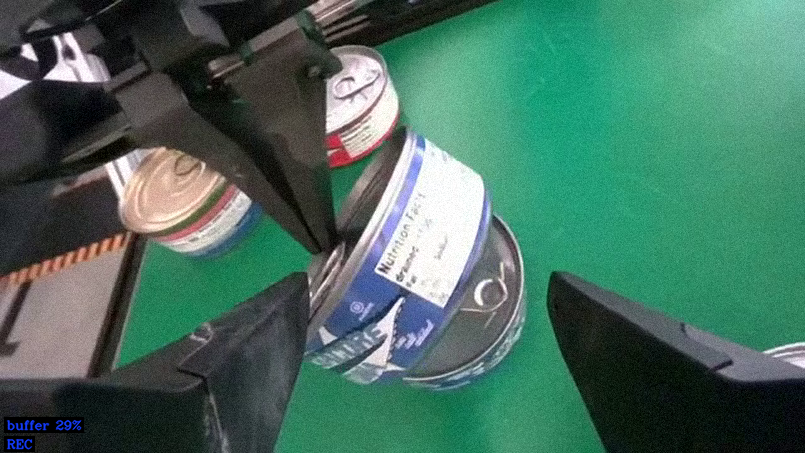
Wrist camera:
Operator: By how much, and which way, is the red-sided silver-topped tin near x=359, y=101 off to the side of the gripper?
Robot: left by 37 mm
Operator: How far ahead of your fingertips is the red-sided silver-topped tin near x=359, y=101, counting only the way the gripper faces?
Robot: 168 mm
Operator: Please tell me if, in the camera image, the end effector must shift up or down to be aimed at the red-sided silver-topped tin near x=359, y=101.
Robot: up
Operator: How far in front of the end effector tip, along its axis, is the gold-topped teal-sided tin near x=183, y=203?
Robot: 133 mm
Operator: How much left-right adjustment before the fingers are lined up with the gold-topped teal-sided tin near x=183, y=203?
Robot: left by 140 mm
